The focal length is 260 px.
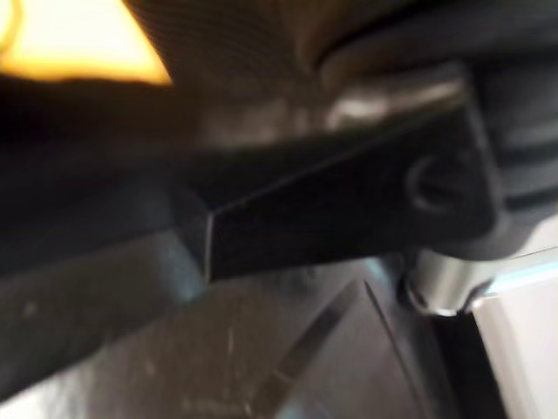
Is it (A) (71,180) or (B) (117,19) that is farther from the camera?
(B) (117,19)

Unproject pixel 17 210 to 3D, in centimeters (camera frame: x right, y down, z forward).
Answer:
(-6.1, -0.1, 5.9)

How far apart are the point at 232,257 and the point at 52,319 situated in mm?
68

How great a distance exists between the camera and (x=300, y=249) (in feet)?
0.254

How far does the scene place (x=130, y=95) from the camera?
8.2 centimetres

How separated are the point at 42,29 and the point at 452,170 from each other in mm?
122

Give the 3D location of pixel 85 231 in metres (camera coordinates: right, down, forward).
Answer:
(-0.051, 0.004, 0.066)

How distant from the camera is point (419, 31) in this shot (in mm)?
74

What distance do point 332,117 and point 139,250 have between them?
0.070m

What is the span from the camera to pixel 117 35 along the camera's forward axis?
9.3 centimetres

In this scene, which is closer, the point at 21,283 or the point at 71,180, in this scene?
the point at 71,180

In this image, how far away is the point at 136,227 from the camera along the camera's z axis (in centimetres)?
7.5

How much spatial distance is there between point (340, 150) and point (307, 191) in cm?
1.6

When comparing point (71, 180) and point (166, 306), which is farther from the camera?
point (166, 306)

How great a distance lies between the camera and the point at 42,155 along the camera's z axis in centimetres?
6.8

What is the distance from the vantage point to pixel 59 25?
0.080 meters

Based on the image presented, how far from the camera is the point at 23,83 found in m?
0.064

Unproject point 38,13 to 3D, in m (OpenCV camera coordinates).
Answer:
(-0.074, -0.060, 0.076)

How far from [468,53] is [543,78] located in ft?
0.125

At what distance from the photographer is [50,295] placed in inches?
3.65
